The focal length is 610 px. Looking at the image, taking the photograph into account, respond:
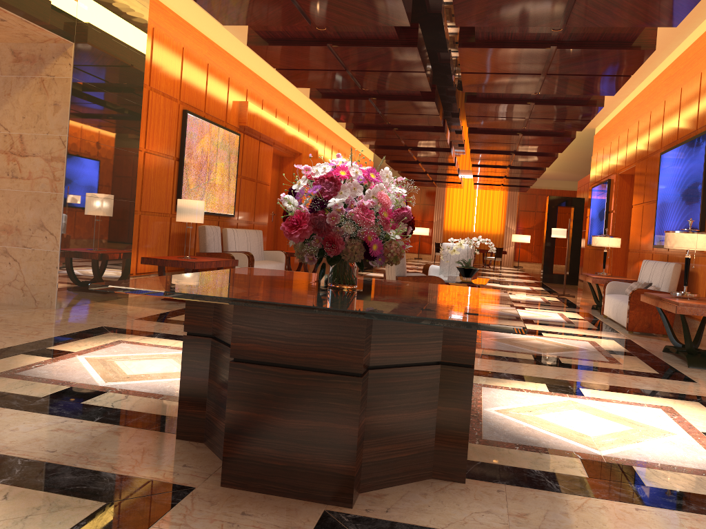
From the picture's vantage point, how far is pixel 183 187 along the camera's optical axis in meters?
8.75

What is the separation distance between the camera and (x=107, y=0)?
6732 millimetres

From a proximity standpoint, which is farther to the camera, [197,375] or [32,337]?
[32,337]

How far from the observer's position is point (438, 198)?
29460 mm

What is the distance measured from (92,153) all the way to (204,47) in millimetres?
3286

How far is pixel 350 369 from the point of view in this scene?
2.24 meters

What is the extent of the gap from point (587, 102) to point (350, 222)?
26.6 feet

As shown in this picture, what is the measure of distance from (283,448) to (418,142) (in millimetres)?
12832

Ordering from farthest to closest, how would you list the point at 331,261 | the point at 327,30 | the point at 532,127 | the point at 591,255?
the point at 591,255 > the point at 532,127 > the point at 327,30 > the point at 331,261

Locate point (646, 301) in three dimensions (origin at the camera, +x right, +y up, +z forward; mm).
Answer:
(3105, -649, 6467)

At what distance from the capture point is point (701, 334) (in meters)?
6.23

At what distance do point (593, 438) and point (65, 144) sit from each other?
5.58m

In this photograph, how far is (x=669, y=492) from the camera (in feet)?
8.58

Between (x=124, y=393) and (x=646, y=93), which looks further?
(x=646, y=93)

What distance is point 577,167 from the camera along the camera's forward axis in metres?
23.6

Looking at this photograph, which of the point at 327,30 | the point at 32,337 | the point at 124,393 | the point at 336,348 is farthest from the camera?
the point at 327,30

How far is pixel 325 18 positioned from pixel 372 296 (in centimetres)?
473

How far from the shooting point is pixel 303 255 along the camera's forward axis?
279 centimetres

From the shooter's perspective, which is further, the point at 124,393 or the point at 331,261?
the point at 124,393

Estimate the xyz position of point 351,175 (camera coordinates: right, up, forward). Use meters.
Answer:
(-0.01, 0.29, 2.71)

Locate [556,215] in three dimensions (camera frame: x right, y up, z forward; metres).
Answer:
(5.82, 0.71, 17.46)

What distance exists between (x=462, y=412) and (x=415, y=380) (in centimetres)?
25

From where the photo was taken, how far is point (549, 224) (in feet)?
57.4
